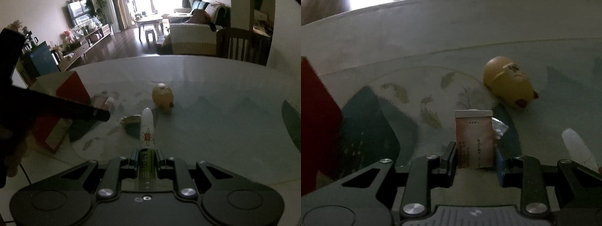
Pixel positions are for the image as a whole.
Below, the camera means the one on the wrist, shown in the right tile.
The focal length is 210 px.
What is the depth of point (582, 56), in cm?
36.7
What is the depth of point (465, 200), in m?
0.206
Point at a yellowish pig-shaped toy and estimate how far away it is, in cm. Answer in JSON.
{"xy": [510, 85], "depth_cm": 25.2}
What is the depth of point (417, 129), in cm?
24.7
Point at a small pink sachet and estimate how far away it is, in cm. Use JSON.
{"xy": [474, 143], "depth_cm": 15.1}
